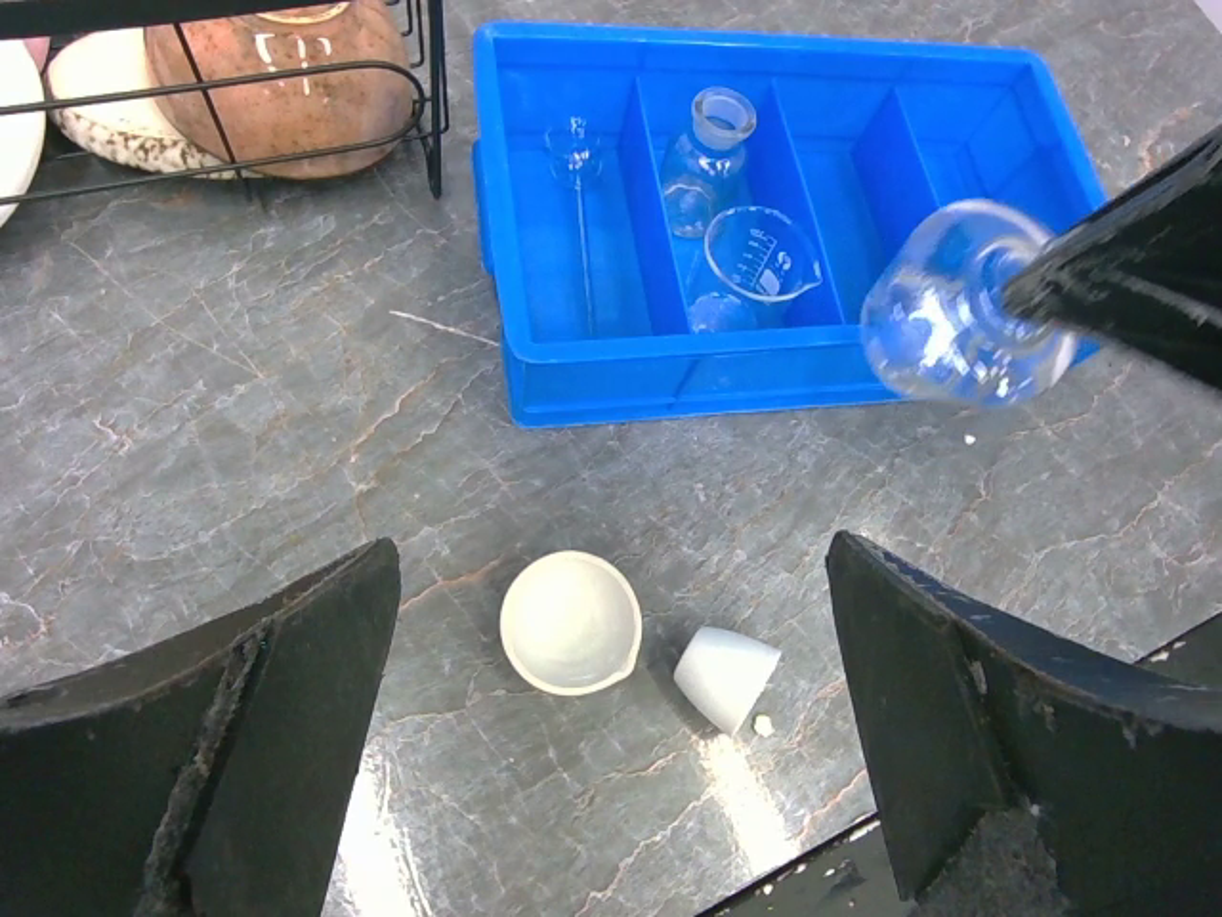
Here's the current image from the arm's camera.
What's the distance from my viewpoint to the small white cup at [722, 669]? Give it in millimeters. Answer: About 332 mm.
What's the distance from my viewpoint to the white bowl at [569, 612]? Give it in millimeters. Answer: About 352 mm.
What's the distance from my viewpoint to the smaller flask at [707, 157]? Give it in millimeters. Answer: About 401 mm.
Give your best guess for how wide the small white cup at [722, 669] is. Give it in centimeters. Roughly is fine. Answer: About 4 cm.
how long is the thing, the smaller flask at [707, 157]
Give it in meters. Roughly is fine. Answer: About 0.09 m.
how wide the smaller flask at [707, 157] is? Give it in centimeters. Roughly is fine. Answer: About 4 cm.
